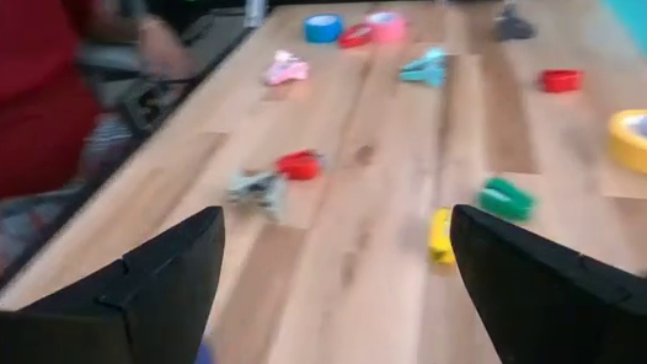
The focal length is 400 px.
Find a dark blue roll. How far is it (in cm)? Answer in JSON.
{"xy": [325, 23], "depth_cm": 58.7}
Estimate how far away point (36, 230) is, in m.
0.367
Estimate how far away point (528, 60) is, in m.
0.478
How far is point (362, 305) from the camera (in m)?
0.265
